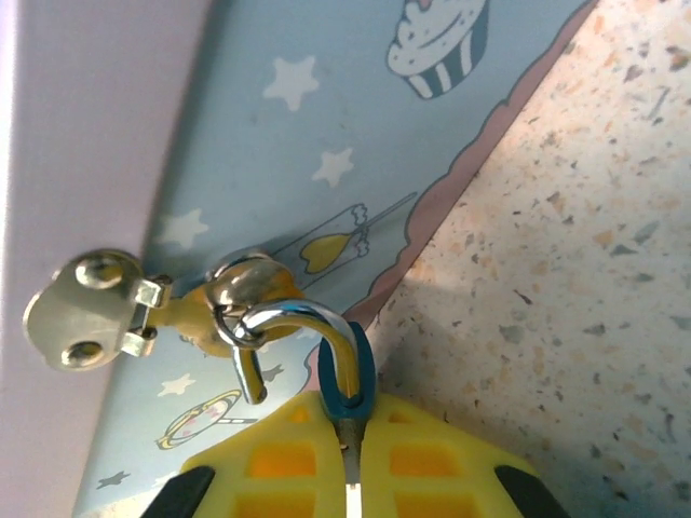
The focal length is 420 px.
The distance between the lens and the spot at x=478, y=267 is 0.084 metres.
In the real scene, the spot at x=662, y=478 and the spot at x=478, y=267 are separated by 0.043 metres, point to point.
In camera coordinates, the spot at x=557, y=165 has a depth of 0.072 metres.
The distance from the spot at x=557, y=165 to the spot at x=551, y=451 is 0.050 metres.
